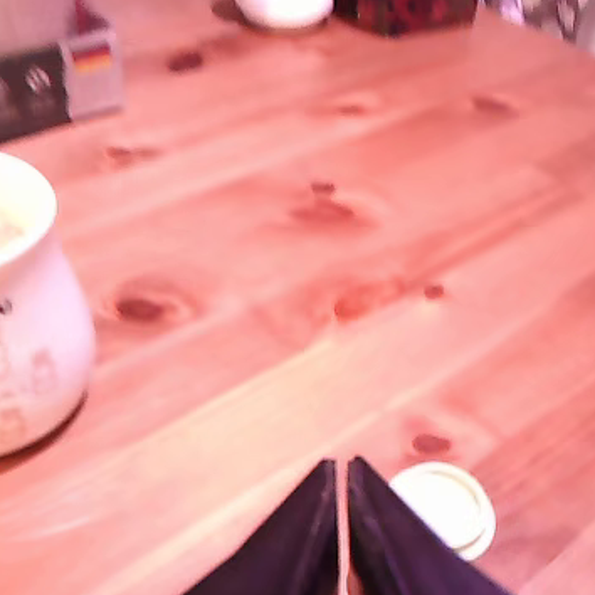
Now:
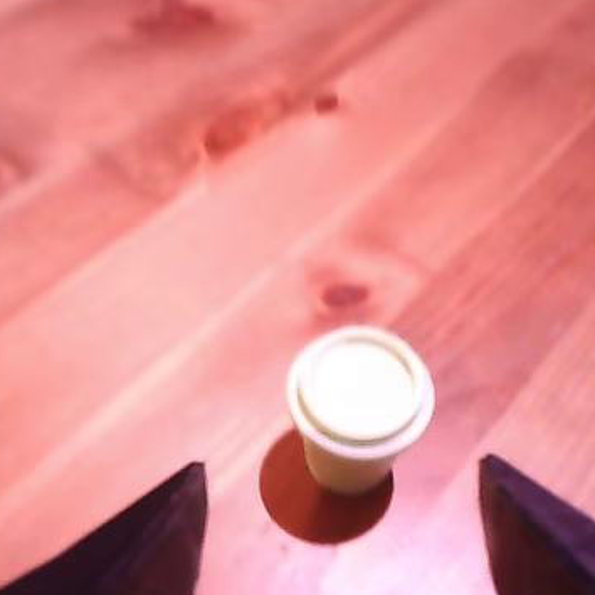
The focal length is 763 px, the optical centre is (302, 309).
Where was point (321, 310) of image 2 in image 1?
[411, 452]
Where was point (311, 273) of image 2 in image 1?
[406, 422]
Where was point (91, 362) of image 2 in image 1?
[230, 462]
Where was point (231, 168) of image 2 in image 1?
[352, 331]
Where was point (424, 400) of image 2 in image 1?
[486, 528]
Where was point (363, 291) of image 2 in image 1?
[446, 443]
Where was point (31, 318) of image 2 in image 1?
[189, 422]
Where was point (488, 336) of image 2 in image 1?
[545, 496]
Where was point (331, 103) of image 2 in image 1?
[438, 292]
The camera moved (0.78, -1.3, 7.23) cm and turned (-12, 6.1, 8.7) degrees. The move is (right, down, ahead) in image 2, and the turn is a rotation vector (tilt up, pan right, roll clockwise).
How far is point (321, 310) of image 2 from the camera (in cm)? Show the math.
Match in image 1: (411, 452)
Lens distortion: small
With the camera's turn undone = (411, 452) rotated by (12, -6.1, -8.7) degrees = (336, 279)
Shift in y = 279 - 310 = -31 px
Pixels from centre = 279 - 309 = -30 px
Depth = (focal length · move down - pixels from centre · move ahead) / shift = (763 · (-1.3) - (-30) · 7.23) / (-31) = (-991.9 - (-216.9)) / (-31) = -775 / (-31) = 25.0 cm
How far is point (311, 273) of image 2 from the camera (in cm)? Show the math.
Match in image 1: (406, 422)
Lens distortion: small
With the camera's turn undone = (406, 422) rotated by (12, -6.1, -8.7) degrees = (327, 251)
Shift in y = 251 - 273 = -22 px
Pixels from centre = 251 - 309 = -58 px
Depth = (focal length · move down - pixels from centre · move ahead) / shift = (763 · (-1.3) - (-58) · 7.23) / (-22) = (-991.9 - (-419.34)) / (-22) = -572.56 / (-22) = 26.0 cm
